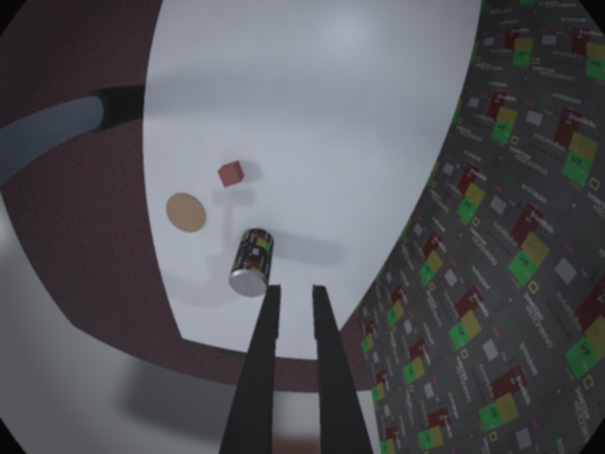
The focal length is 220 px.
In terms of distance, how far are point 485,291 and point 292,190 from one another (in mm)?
488

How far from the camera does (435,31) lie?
21.7 centimetres

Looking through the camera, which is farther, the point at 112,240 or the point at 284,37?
the point at 112,240

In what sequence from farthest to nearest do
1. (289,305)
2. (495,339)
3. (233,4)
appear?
1. (289,305)
2. (495,339)
3. (233,4)

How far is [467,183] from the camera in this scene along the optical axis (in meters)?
0.489

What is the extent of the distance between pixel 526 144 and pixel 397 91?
349mm

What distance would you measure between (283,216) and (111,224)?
1.868m

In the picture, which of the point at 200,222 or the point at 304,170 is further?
the point at 200,222

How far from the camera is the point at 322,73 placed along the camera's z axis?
275 millimetres

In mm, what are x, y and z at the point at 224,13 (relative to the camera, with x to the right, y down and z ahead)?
(-118, -322, 209)

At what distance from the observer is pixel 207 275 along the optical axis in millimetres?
498

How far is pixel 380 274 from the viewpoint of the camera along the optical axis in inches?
35.18

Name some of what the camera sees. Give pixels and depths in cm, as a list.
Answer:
- coaster (185, 212): 39.5 cm
- block (231, 173): 33.1 cm
- can (252, 263): 33.9 cm

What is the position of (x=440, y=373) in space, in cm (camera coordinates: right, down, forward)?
(36.8, 39.1, 42.4)

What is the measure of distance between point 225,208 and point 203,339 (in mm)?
573

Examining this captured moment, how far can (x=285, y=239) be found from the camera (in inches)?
17.37

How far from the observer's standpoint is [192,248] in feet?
1.477

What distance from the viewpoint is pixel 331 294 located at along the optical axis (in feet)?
1.772
